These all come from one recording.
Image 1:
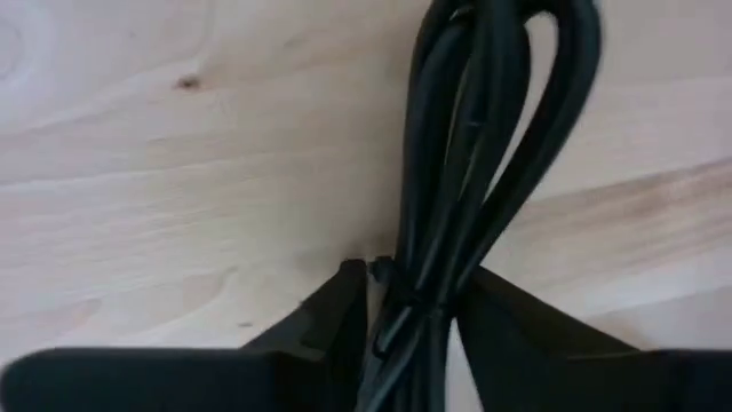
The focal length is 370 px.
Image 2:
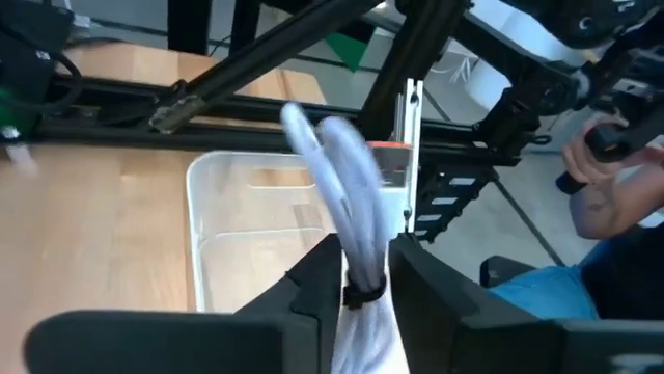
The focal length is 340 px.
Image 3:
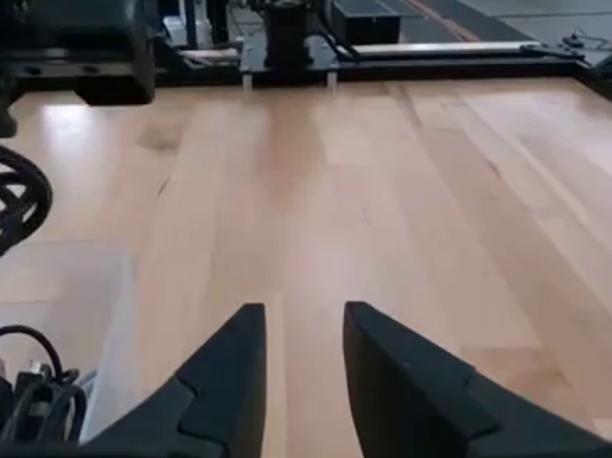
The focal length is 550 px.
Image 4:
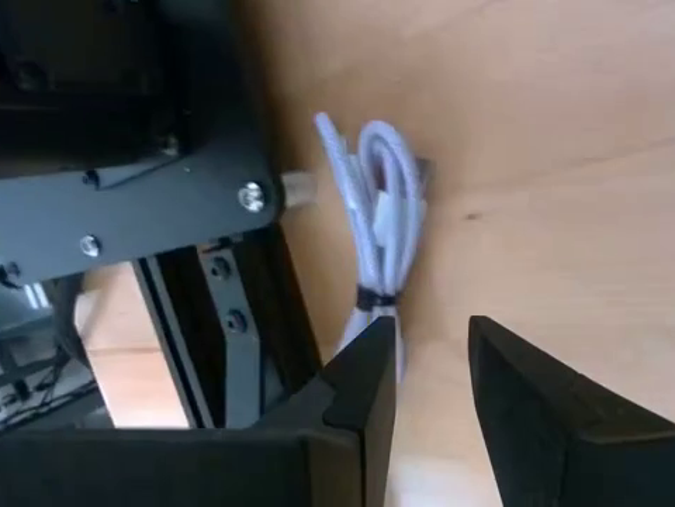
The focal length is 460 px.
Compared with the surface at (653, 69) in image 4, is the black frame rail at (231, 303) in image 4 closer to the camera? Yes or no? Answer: No
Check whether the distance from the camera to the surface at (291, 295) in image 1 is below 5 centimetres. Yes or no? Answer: No
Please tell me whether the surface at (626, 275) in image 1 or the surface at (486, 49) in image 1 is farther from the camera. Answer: The surface at (626, 275) in image 1
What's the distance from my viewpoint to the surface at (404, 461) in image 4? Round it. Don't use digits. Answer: Eighteen centimetres
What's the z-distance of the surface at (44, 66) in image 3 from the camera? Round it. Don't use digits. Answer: Eighteen centimetres
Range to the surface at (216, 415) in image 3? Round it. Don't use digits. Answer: Six centimetres
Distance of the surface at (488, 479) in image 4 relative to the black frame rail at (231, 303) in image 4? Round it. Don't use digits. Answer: Eleven centimetres
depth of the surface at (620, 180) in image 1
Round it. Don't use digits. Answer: Ten centimetres
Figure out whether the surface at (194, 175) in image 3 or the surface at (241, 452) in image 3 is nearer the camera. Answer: The surface at (241, 452) in image 3
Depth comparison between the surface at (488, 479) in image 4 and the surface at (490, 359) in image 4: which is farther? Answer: The surface at (488, 479) in image 4
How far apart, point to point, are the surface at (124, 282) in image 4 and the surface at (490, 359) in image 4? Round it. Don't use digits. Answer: Twenty-four centimetres
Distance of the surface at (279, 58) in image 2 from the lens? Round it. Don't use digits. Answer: Twenty-seven centimetres
